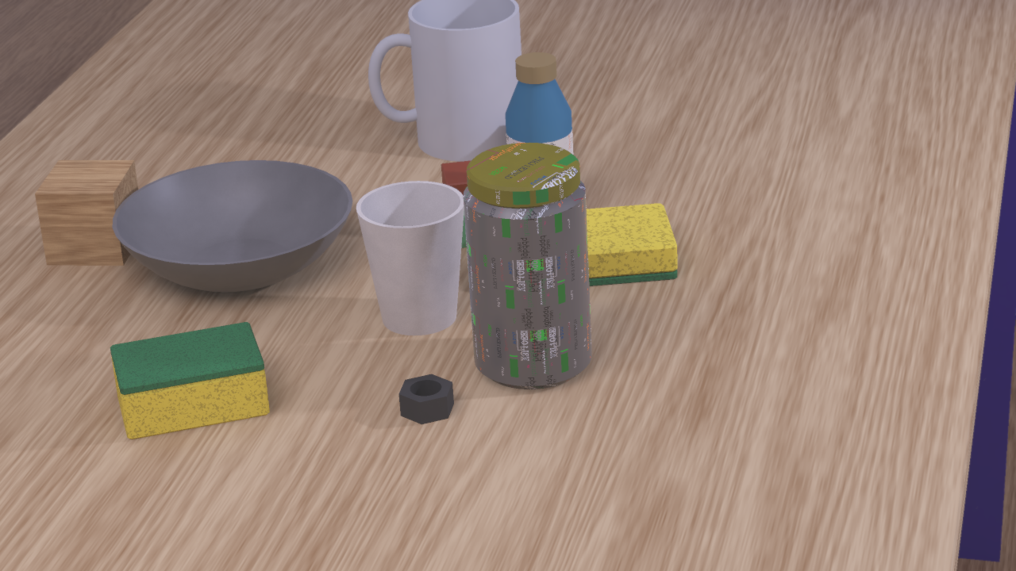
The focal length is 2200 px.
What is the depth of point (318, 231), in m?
1.659
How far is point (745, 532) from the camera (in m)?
1.305
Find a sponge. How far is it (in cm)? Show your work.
Position in the image: (190, 380)
Opposite edges: (117, 393), (264, 367)
Size in pixels = √((264 - 117)² + (393 - 367)²) = 149 px
Actual size ≈ 9.6 cm
Distance = focal length · actual size / size in pixels = 2200 · 9.6 / 149 = 141.7 cm
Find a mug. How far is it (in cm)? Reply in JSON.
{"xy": [456, 74], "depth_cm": 176.2}
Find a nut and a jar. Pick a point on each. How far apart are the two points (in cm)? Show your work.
Nut: at (426, 399), depth ≈ 142.9 cm
Jar: at (528, 265), depth ≈ 141.7 cm
Difference across the image ≈ 10.9 cm
Depth difference = 142.9 - 141.7 = 1.2 cm
Straight-line distance = √(difference across the image² + depth difference²) = √(10.9² + 1.2²) = 11.0 cm
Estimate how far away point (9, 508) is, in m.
1.370
